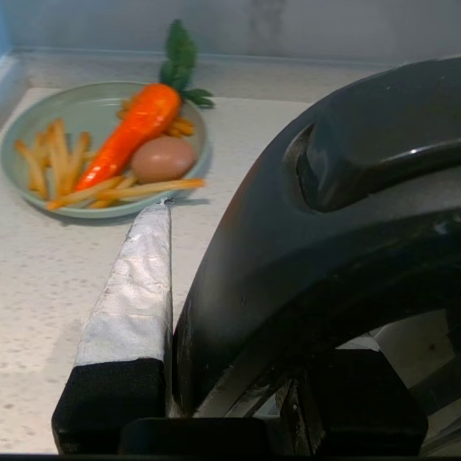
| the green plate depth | 46.5 centimeters |
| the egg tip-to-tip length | 5.8 centimeters |
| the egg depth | 36.7 centimeters |
